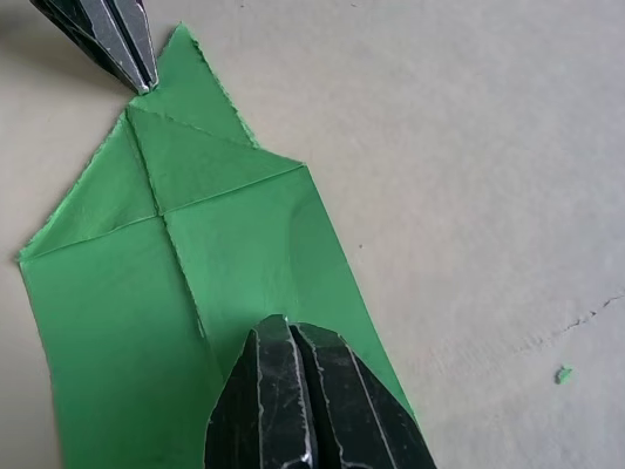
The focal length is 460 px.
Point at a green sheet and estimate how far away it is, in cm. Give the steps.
Location: (191, 233)
Endpoints: (41, 336), (326, 215)
Apparent size = √((326 − 41)² + (336 − 215)²) = 310 px
True size ≈ 7.6 cm
Depth = focal length × true size ÷ apparent size = 460 × 7.6 ÷ 310 = 11.3 cm
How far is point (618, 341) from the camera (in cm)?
10.2
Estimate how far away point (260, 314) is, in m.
0.108
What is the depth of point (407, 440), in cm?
6.3
